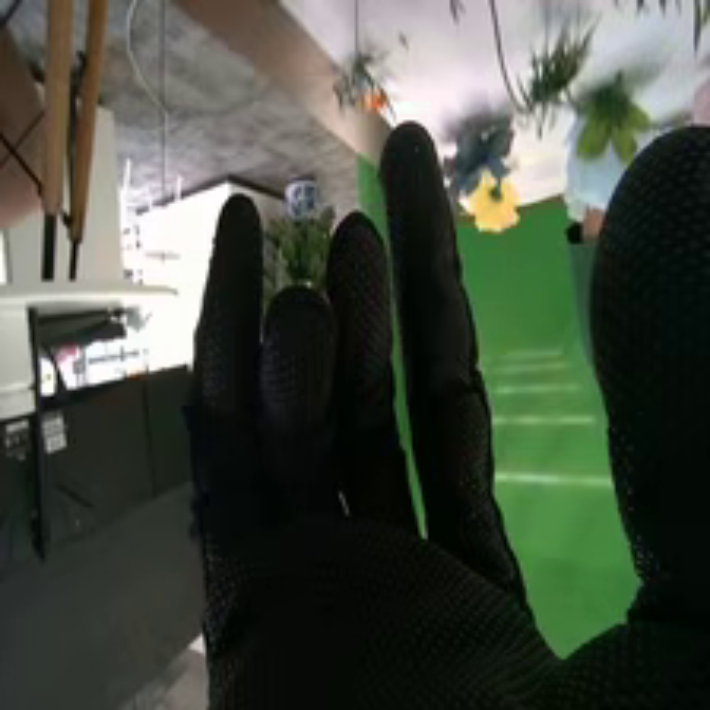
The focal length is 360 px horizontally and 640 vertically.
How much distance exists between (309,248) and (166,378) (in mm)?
2304

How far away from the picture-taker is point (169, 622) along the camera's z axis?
0.776 metres

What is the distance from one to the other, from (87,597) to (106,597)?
0.106 feet

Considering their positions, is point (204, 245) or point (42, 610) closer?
point (42, 610)

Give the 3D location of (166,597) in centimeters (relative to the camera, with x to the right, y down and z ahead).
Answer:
(-41.8, 30.0, 77.3)

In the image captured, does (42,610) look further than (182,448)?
No

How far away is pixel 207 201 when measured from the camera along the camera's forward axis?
2933 mm

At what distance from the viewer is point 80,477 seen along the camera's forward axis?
0.648m

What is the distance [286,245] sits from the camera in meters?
3.055

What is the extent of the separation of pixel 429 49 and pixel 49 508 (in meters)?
0.726

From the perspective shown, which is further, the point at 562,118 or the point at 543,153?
the point at 543,153

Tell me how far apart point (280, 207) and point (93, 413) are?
8.493 ft

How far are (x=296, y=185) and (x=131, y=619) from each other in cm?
252.6

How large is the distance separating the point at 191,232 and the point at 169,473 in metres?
2.517

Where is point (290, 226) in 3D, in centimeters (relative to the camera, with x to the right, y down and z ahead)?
(-58.6, -60.8, 306.7)

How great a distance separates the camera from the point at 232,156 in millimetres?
2420

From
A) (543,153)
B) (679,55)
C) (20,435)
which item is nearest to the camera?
(679,55)

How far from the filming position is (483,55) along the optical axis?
173 mm

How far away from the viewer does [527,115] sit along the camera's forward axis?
0.221m

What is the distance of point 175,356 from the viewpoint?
10.206 feet

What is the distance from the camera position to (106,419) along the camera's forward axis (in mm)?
690

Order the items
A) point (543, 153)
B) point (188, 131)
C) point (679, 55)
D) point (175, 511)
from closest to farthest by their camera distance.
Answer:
point (679, 55), point (543, 153), point (175, 511), point (188, 131)

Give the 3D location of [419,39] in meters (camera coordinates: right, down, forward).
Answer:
(0.028, -0.081, 0.164)
